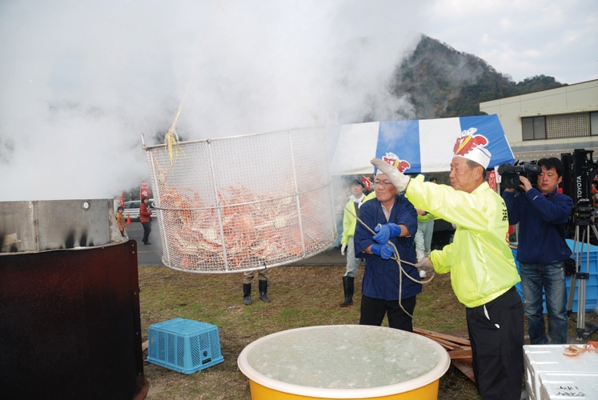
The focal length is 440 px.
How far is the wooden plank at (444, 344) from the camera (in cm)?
455.7
